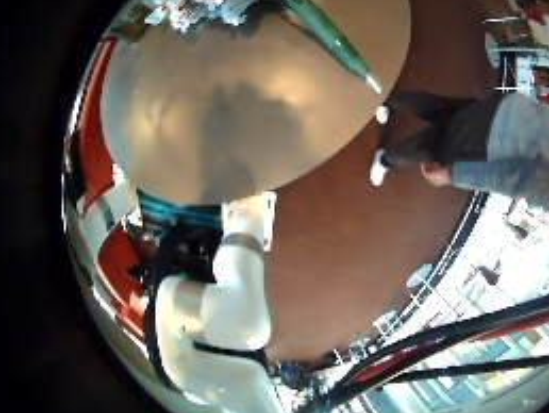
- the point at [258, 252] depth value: 32.2 cm
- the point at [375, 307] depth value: 222.1 cm
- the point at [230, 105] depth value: 27.5 cm
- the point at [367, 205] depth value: 122.7 cm
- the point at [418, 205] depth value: 121.6 cm
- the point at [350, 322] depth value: 238.4 cm
